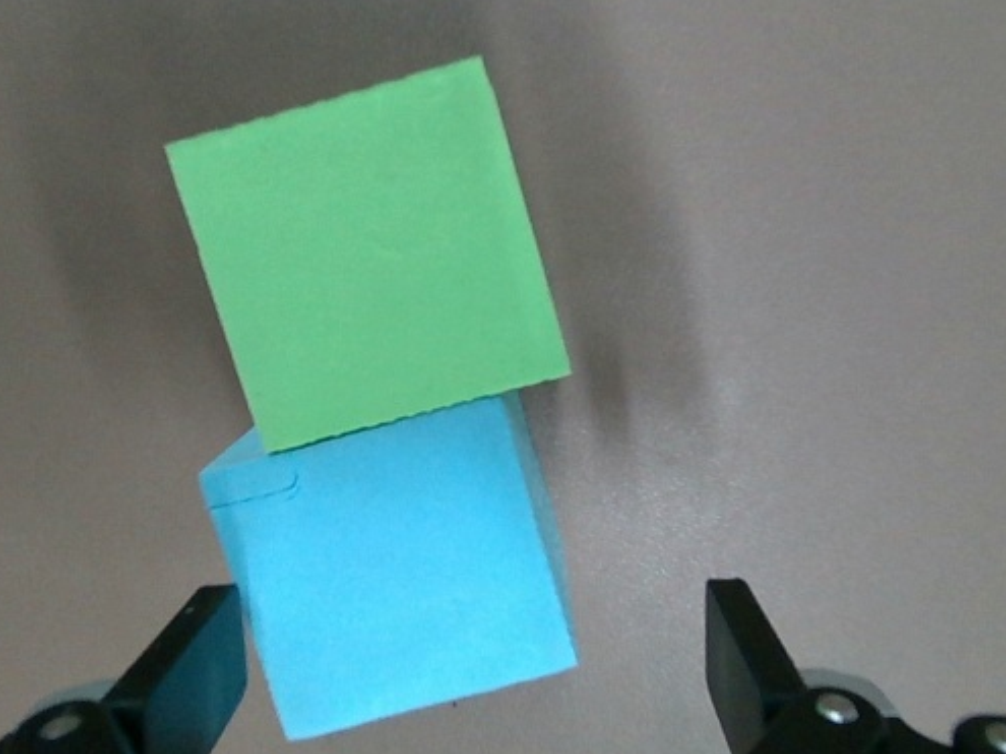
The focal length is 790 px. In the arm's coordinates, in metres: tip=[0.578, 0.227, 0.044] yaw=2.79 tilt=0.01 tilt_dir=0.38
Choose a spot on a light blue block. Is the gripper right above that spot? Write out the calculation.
Light blue block: pixel (399, 578)
Going straight down, the gripper lands at: (477, 592)
Error right in the image: about -0.013 m
Error up in the image: about 0.011 m
Image right, in the arm's axes = (cos(yaw), sin(yaw)) = (cos(2.79), sin(2.79)) = (-0.939, 0.344)
Image up, in the arm's axes = (-sin(yaw), cos(yaw)) = (-0.344, -0.939)
Move = error right * image right + error up * image up = -0.013 * (-0.939, 0.344) + 0.011 * (-0.344, -0.939) = (0.008, -0.015) m
New position = tip + move = (0.578, 0.227) + (0.008, -0.015) = (0.586, 0.212) m
Length of the move = sqrt(0.008^2 + (-0.015)^2) = 0.017 m
Lined up (within 0.02 m)? 0.017 < 0.02, so yes
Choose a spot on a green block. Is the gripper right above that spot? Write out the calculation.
Green block: pixel (360, 250)
Going straight down, the gripper lands at: (477, 592)
Error right in the image: about -0.017 m
Error up in the image: about 0.073 m
Image right, in the arm's axes = (cos(yaw), sin(yaw)) = (cos(2.79), sin(2.79)) = (-0.939, 0.344)
Image up, in the arm's axes = (-sin(yaw), cos(yaw)) = (-0.344, -0.939)
Move = error right * image right + error up * image up = -0.017 * (-0.939, 0.344) + 0.073 * (-0.344, -0.939) = (-0.009, -0.074) m
New position = tip + move = (0.578, 0.227) + (-0.009, -0.074) = (0.569, 0.153) m
Length of the move = sqrt((-0.009)^2 + (-0.074)^2) = 0.075 m
Lined up (within 0.02 m)? 0.075 >= 0.02, so no
